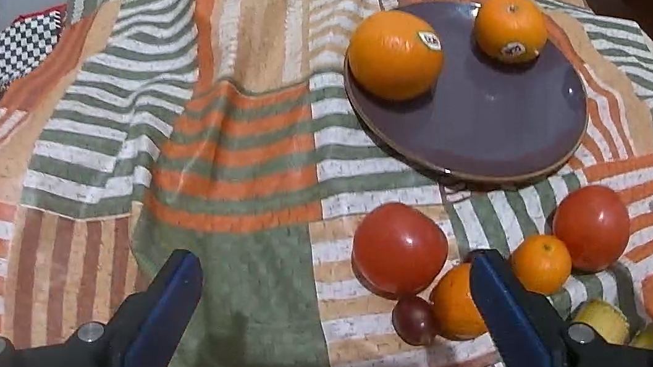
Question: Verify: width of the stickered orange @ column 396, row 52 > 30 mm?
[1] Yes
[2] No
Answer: 1

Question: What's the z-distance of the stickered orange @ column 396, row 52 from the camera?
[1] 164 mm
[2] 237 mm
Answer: 2

